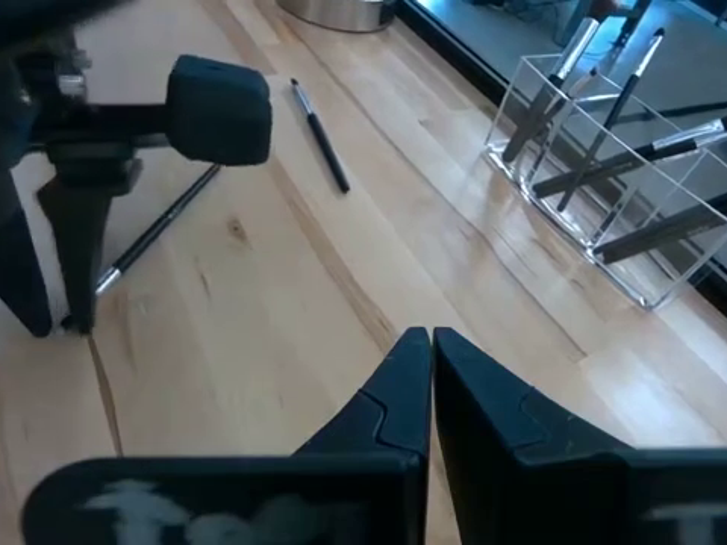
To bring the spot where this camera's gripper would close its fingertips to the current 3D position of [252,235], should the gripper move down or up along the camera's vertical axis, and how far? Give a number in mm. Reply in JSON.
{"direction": "up", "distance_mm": 39}

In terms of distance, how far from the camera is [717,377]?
282 millimetres

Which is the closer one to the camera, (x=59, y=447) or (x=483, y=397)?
(x=483, y=397)

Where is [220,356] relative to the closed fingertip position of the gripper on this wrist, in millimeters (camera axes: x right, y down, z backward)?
(-83, 21, -123)

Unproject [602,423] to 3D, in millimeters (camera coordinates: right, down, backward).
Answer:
(123, 78, -246)

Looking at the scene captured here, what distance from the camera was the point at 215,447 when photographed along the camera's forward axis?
0.670 feet

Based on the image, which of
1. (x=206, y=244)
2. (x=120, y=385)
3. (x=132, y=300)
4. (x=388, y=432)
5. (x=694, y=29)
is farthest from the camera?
(x=694, y=29)

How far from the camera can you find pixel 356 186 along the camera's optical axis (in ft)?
1.091

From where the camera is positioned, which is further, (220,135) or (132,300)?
(132,300)

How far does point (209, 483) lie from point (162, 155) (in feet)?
1.036

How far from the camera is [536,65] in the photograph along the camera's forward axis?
0.347m

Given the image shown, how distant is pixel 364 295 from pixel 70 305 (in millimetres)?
137

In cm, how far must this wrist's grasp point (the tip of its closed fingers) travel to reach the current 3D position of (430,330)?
15.8

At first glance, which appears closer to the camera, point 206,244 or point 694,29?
point 206,244

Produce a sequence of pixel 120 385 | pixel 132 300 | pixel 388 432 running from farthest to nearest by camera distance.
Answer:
pixel 132 300
pixel 120 385
pixel 388 432

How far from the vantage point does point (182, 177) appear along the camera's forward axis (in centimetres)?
30.4

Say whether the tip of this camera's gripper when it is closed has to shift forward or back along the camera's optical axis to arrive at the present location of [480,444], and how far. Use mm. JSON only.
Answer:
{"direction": "back", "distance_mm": 38}

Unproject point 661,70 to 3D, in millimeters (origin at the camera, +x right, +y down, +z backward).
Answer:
(1912, -1299, -3019)

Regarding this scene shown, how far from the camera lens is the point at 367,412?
68mm

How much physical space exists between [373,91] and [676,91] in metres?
3.204

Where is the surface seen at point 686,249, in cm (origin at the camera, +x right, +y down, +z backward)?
(19.0, -1.4, -27.6)

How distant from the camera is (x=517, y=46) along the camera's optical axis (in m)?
2.764

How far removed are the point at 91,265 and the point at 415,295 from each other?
6.26 inches

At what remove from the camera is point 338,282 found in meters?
0.275

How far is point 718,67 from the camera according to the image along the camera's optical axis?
3.303 m

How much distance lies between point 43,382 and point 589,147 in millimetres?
319

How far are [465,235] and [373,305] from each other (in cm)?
9.1
